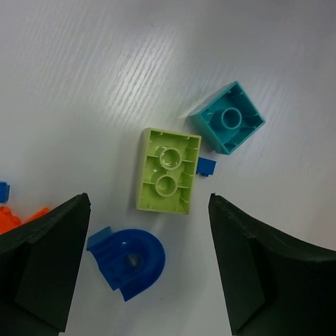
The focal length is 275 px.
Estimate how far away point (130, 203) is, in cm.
17.9
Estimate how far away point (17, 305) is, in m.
0.076
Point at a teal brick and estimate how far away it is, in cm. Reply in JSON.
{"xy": [228, 116], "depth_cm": 17.0}
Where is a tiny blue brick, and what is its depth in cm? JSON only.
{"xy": [206, 166], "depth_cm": 18.0}
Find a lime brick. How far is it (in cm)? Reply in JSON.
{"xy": [168, 170], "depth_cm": 16.3}
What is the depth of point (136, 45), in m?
0.169
